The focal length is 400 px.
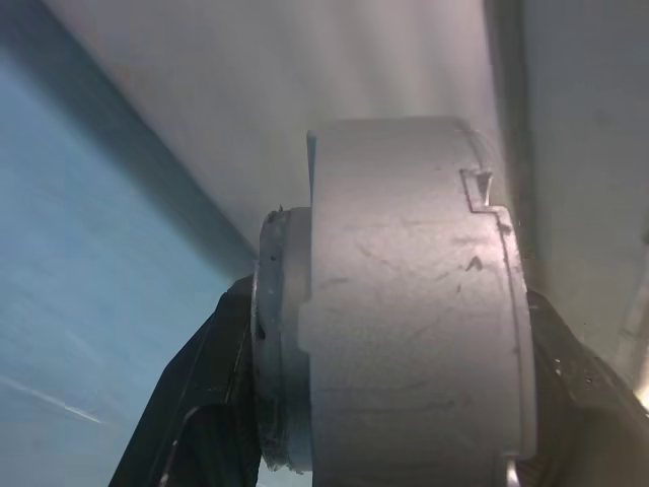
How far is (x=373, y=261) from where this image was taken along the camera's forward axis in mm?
61

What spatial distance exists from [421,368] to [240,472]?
3.5 cm

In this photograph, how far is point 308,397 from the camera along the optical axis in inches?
2.43

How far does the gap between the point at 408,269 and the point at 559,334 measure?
0.030 m

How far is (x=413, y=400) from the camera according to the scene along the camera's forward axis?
0.184 feet

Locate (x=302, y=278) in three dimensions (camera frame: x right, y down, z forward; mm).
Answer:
(-4, 5, 65)

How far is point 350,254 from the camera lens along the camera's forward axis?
6.1cm

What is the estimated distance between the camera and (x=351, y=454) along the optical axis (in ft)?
0.181

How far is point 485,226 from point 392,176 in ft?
0.056

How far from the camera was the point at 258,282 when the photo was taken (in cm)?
6.9

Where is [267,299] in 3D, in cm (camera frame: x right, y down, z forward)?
(-1.0, 0.9, 6.7)

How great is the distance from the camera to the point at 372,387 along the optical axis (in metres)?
0.056

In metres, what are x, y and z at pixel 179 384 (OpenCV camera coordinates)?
(-0.023, 0.021, 0.062)

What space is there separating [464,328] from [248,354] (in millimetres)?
35

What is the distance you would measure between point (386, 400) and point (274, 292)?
0.025 meters

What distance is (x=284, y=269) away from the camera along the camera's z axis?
0.067 metres

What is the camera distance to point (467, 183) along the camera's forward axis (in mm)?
66
